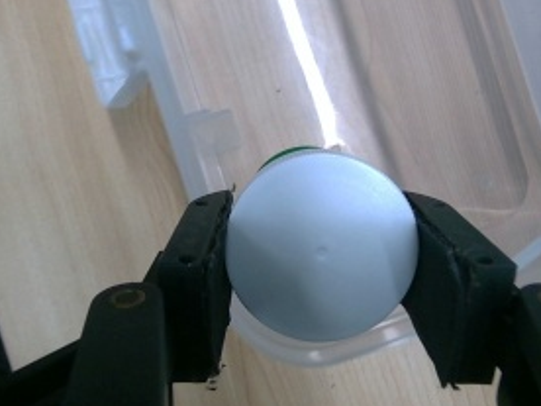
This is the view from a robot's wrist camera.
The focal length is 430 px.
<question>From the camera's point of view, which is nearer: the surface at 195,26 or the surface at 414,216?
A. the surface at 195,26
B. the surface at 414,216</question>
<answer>B. the surface at 414,216</answer>
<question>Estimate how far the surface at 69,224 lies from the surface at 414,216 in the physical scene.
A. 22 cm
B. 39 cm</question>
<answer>A. 22 cm</answer>
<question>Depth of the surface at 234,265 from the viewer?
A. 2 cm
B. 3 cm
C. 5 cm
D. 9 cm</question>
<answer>D. 9 cm</answer>
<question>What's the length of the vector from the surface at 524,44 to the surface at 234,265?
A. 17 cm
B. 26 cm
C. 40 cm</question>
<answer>B. 26 cm</answer>
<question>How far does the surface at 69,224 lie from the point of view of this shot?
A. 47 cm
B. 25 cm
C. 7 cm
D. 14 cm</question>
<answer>B. 25 cm</answer>
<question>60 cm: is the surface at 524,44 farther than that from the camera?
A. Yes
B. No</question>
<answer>B. No</answer>
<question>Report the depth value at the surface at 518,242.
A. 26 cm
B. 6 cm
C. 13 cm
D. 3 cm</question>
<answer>A. 26 cm</answer>
